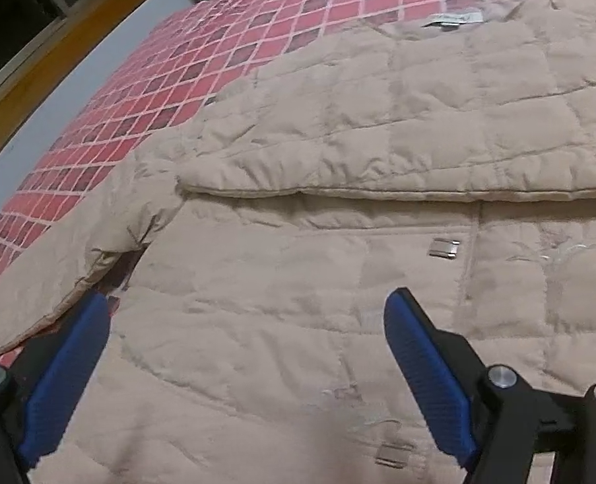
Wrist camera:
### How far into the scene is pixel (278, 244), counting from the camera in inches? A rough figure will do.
9 inches

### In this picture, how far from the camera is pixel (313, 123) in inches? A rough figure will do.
10 inches

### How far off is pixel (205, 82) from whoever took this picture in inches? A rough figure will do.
18 inches

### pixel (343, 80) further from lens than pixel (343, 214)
yes

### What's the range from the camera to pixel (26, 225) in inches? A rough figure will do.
19 inches

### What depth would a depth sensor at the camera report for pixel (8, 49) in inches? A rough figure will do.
46 inches

